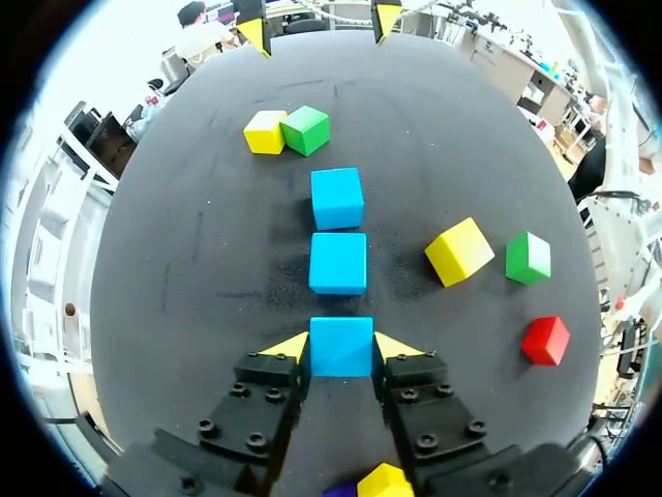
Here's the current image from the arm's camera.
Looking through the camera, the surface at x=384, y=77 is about 23 centimeters away.
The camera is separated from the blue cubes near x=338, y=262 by 11 centimeters.
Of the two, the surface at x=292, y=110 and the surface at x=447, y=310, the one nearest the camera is the surface at x=447, y=310.
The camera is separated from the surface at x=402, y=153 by 18 centimeters.
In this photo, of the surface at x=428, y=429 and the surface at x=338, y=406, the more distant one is the surface at x=338, y=406.
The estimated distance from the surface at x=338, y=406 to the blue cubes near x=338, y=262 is 9 centimeters.
